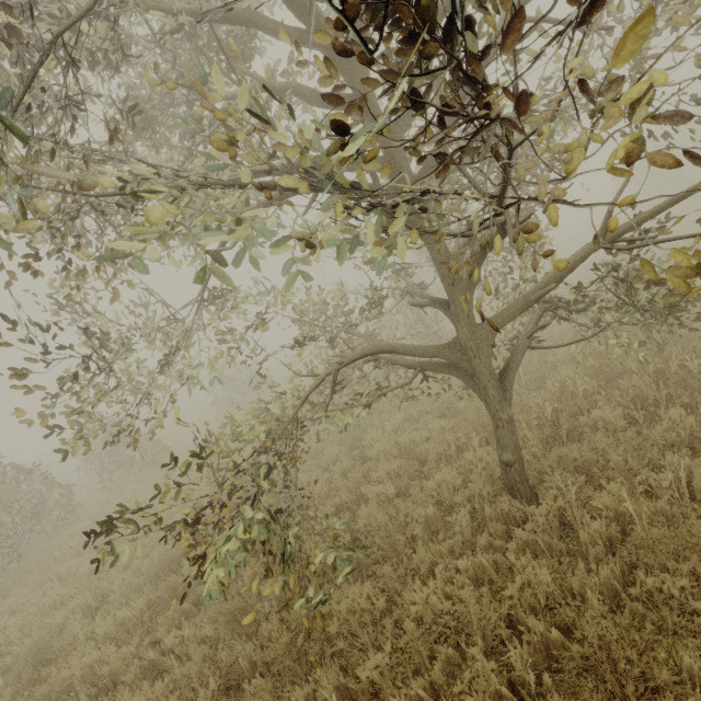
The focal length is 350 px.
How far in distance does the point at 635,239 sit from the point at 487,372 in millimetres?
1824

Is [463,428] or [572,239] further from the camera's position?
[572,239]

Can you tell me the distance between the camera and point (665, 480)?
427 cm

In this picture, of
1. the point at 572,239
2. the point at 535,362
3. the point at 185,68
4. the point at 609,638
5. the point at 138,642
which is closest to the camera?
the point at 609,638

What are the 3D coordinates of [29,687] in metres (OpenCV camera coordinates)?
(-4.75, 4.98, 5.18)

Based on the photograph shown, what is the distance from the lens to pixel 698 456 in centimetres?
439

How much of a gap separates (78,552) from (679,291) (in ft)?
45.1

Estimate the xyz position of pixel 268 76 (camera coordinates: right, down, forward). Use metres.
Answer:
(-0.54, -1.80, 2.30)

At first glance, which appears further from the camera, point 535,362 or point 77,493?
point 77,493

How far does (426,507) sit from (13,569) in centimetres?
1220

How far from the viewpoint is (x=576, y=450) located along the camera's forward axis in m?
4.47

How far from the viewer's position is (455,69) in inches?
52.6

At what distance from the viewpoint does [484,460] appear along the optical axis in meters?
5.64

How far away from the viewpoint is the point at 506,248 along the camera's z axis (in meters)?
6.61

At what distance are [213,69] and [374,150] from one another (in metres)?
1.44

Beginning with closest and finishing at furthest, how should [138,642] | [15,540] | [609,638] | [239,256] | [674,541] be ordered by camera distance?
[239,256] < [609,638] < [674,541] < [138,642] < [15,540]

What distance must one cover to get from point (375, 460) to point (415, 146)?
6.35 m

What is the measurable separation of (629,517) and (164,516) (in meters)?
9.50

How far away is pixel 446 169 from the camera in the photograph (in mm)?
1623

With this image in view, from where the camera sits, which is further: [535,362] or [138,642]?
[535,362]

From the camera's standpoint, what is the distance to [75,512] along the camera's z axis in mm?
11297

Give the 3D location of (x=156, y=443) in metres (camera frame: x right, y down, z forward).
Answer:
(-7.88, 3.75, 14.21)
